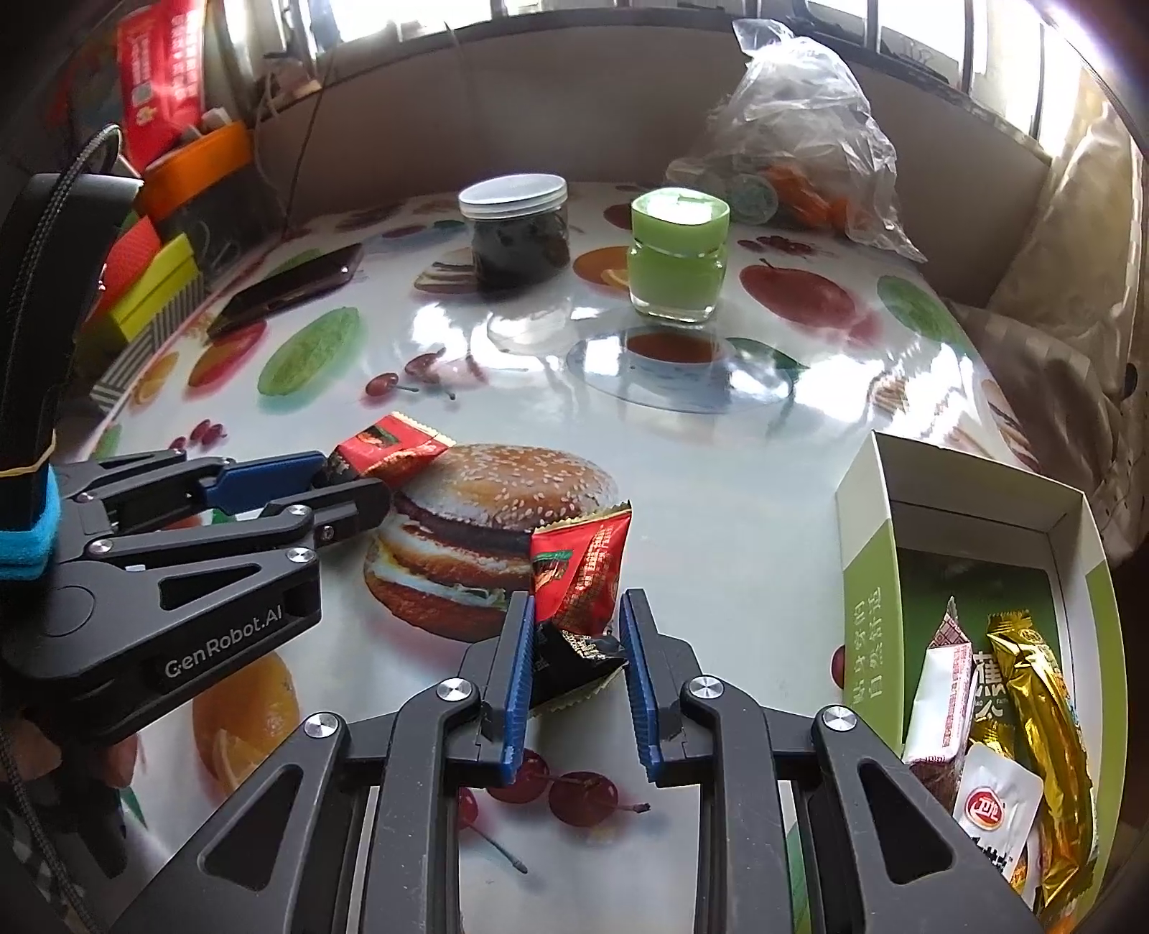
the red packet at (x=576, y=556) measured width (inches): 1
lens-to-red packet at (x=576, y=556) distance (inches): 5
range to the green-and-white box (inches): 5
